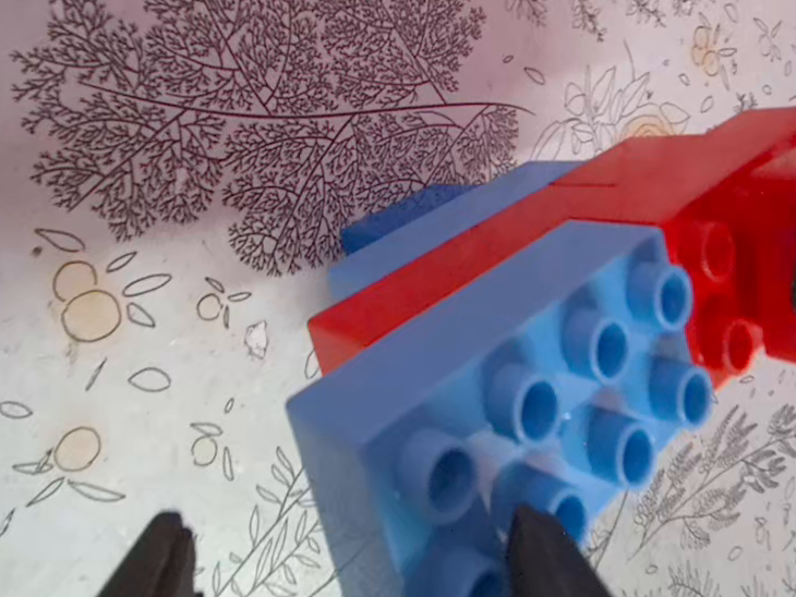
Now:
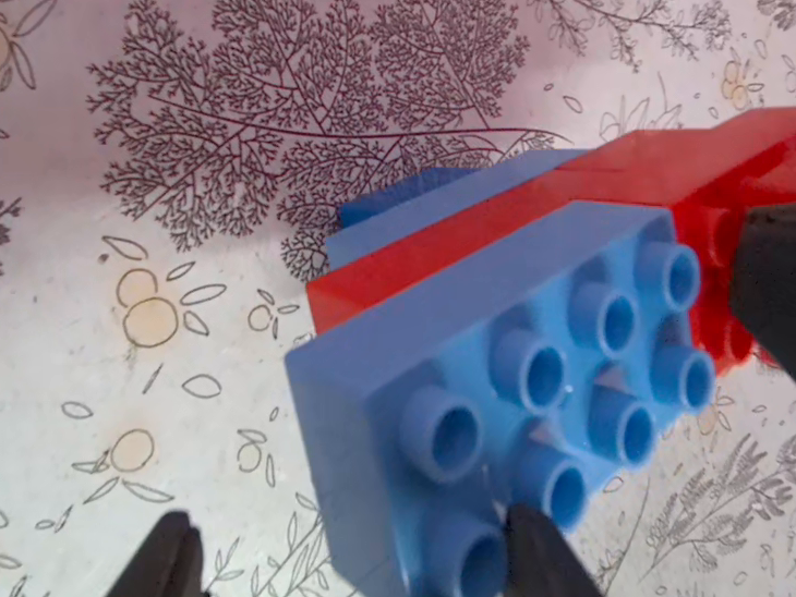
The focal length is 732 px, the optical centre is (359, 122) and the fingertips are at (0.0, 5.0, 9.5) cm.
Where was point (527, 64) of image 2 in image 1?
[484, 36]
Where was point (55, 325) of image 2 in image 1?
out of view
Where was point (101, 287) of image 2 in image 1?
[36, 281]
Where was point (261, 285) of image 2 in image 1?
[208, 273]
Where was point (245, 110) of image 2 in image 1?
[184, 93]
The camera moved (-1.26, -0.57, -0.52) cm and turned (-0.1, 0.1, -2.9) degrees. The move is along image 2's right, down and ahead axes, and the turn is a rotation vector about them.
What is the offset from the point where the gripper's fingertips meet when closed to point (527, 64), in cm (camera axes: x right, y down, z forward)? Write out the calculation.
Same point in image 1: (484, 36)
Lens distortion: small
With the camera's turn undone = (484, 36) rotated by (0.1, -0.1, 2.9) degrees = (487, 41)
Parallax in x = 487 - 527 = -40 px
Pixels from centre = 487 - 359 = 128 px
Depth = (focal length · move right - pixels from centre · move ahead) / parallax = (732 · (-1.26) - 128 · (-0.52)) / (-40) = (-922.32 - (-66.56)) / (-40) = -855.76 / (-40) = 21.4 cm
Right of the camera = (x - centre x) · depth / focal length = (527 - 359) · 21.4 / 732 = 4.9 cm
Down from the camera = (y - centre y) · depth / focal length = (64 - 122) · 21.4 / 732 = -1.7 cm
Offset = (right, down, depth) - fingertips = (4.9, -1.7, 21.4) - (0.0, 5.0, 9.5) = (4.9, -6.7, 11.9) cm
Between the fingers? no
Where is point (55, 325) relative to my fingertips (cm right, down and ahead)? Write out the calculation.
Same point in image 1: out of view, so can't triangulate
Estimated depth ≈ 14.4 cm
Right of the camera ≈ -6.0 cm
Down from the camera ≈ 3.7 cm
Offset = (right, down, depth) - fingertips = (-6.0, 3.7, 14.4) - (0.0, 5.0, 9.5) = (-6.0, -1.3, 4.9) cm
Between the fingers? no
